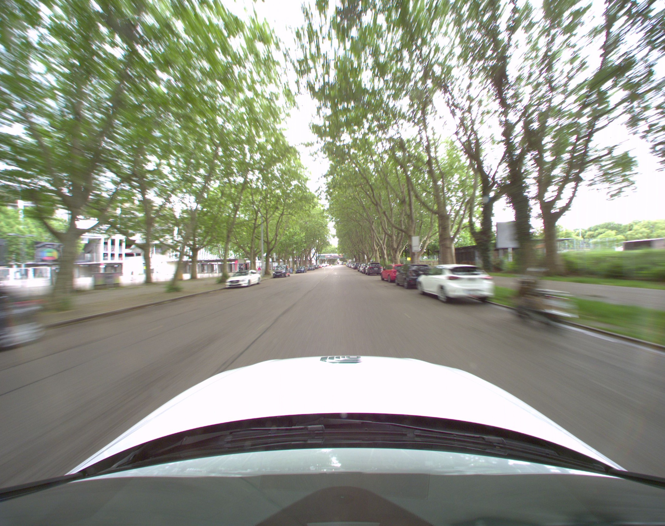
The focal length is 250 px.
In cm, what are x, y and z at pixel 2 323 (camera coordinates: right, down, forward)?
(-728, 132, 541)

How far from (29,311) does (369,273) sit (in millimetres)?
27647

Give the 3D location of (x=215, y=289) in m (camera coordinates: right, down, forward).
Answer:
(-9.32, 2.10, 19.06)

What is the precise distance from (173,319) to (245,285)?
12668 millimetres

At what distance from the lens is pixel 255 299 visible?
11.9 meters

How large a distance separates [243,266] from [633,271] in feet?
195

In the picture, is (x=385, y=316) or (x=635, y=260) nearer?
(x=385, y=316)

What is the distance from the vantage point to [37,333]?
6033mm

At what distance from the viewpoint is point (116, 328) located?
22.9 ft

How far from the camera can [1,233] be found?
51694mm

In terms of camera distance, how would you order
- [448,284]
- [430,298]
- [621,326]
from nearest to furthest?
[621,326] < [448,284] < [430,298]

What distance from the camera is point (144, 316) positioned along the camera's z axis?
8.90m

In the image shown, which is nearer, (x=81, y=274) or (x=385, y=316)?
(x=385, y=316)

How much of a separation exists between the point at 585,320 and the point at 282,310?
26.6 feet

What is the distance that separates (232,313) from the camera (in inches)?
331

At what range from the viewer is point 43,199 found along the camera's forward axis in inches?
680

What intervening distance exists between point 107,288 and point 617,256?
37460 millimetres

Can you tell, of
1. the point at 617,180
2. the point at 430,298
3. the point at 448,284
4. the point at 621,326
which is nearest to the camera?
the point at 621,326

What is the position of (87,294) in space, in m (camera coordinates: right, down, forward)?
(-16.48, 2.18, 16.39)

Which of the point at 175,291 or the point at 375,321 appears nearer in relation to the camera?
the point at 375,321

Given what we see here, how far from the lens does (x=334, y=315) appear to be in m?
7.32

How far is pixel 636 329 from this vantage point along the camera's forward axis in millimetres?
5167

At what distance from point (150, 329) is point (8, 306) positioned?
272 cm
